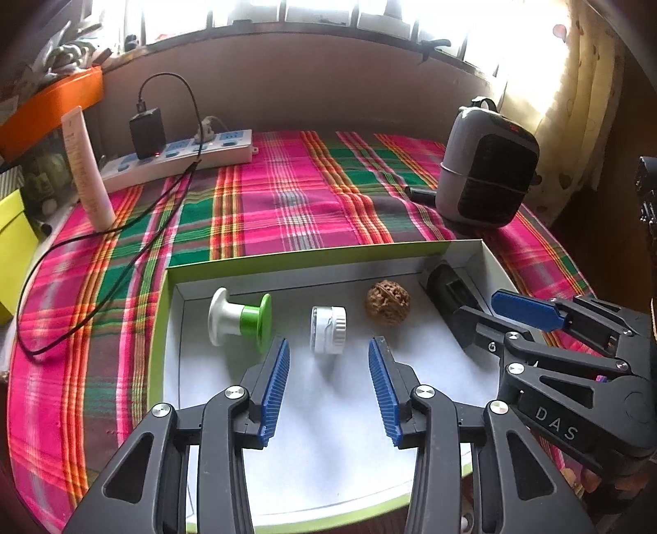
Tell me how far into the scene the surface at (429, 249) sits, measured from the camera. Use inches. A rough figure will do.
7 in
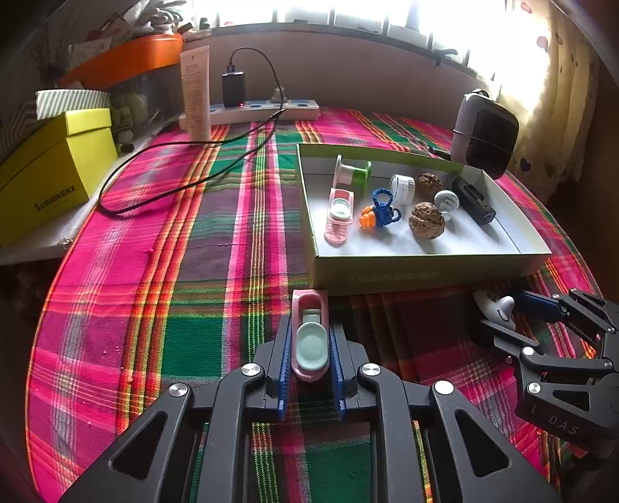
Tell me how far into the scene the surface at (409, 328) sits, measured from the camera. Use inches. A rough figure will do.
5 in
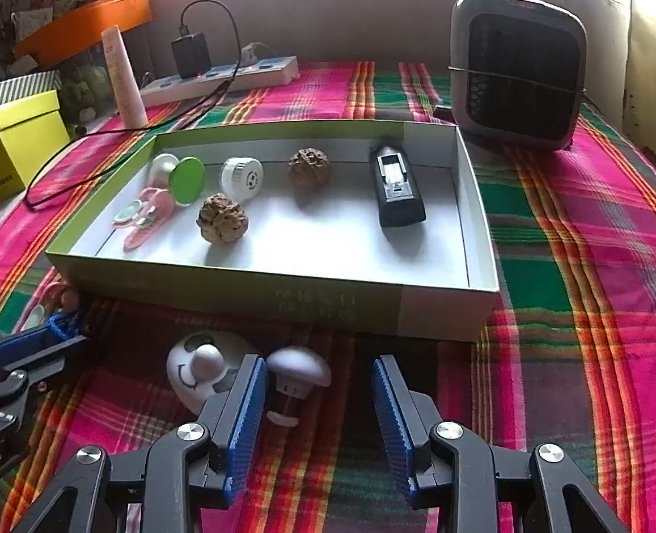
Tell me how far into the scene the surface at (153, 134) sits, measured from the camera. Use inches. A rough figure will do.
14 in
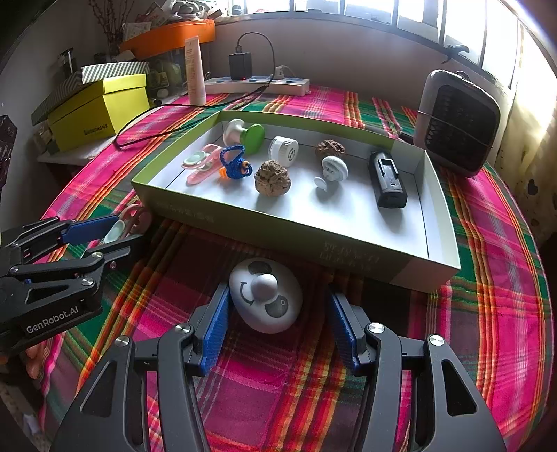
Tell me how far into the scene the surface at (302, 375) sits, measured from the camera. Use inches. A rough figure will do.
4 in
